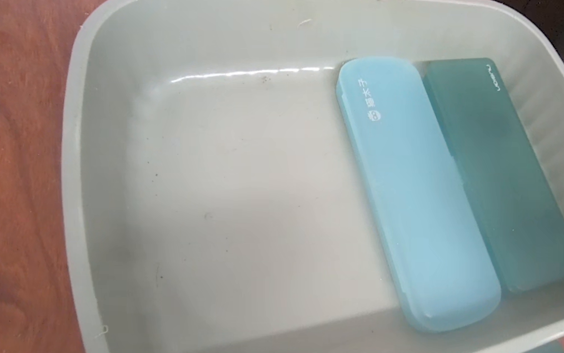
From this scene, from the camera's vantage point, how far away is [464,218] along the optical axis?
0.849 ft

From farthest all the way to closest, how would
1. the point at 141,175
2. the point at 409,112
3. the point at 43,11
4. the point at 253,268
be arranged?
the point at 43,11 > the point at 409,112 > the point at 141,175 > the point at 253,268

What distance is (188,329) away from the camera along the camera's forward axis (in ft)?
0.766

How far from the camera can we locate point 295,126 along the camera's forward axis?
11.98 inches

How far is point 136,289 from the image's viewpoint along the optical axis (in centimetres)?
23.9

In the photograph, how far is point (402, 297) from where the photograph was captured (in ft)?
0.777

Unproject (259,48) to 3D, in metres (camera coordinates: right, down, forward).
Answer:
(-0.013, -0.087, 0.305)

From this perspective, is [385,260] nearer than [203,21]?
Yes

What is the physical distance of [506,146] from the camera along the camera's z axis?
11.07 inches

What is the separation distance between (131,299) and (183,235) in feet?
0.156

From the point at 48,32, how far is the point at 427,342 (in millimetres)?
343

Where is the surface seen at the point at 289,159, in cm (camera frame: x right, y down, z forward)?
(0.8, -1.0, 29.1)

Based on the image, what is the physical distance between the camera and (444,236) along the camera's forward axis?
252mm

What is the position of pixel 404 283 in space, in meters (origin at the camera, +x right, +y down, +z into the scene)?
(0.083, 0.068, 0.237)

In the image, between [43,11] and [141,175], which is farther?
[43,11]

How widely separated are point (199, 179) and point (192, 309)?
0.083m

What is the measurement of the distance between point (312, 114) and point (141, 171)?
0.418 ft

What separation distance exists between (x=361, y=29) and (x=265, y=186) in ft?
0.456

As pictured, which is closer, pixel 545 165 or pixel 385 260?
pixel 385 260

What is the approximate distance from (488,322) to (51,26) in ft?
1.238

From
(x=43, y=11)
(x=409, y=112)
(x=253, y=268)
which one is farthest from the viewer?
(x=43, y=11)

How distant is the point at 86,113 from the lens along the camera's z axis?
23.5 cm

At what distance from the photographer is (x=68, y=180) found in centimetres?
21.2
